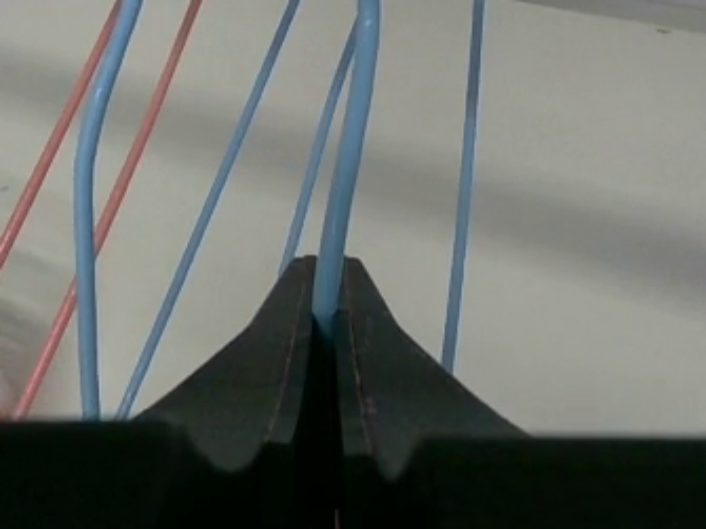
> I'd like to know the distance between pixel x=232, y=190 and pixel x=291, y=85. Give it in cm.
Approx. 9.4cm
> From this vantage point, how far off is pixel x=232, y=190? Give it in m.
Approx. 0.594m
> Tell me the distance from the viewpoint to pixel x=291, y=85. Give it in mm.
Approx. 614mm
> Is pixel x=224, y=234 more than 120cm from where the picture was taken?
No
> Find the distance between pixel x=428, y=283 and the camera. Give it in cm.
Approx. 54.5cm
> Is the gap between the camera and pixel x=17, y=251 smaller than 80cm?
Yes
